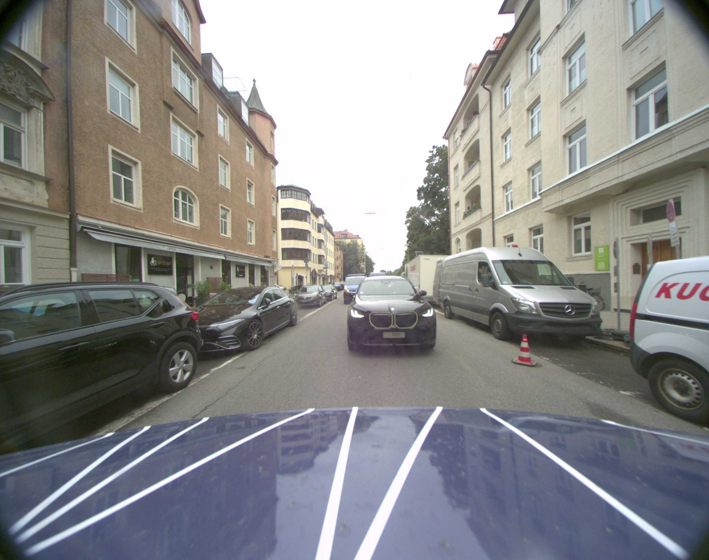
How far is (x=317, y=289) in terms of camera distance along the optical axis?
57.7 feet

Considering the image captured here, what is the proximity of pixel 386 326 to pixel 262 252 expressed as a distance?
807 inches

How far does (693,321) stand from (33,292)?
542 inches

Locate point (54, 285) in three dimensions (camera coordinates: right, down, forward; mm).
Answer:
(-9338, 79, 7701)

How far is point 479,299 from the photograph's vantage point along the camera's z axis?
7.20m

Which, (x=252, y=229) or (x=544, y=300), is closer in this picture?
(x=544, y=300)

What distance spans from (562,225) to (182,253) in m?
19.2

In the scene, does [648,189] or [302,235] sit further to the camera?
[302,235]

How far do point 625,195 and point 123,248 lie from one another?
837 inches

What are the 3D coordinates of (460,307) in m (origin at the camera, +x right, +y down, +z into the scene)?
(3.58, 0.83, 8.52)

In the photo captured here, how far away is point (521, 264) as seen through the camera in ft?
22.0

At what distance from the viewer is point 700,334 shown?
248 cm

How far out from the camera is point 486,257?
7263mm

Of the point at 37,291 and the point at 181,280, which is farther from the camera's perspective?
the point at 181,280

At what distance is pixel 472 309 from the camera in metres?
7.59

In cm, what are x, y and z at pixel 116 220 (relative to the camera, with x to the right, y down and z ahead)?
(-932, -243, 970)

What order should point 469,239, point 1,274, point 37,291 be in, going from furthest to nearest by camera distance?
1. point 469,239
2. point 37,291
3. point 1,274

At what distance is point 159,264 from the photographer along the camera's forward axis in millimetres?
11647

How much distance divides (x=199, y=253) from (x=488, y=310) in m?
14.5

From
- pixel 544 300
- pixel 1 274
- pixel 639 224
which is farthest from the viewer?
pixel 639 224

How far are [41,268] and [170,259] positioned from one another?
492 cm

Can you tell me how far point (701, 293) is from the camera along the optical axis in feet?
8.40

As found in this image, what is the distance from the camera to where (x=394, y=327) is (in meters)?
4.99
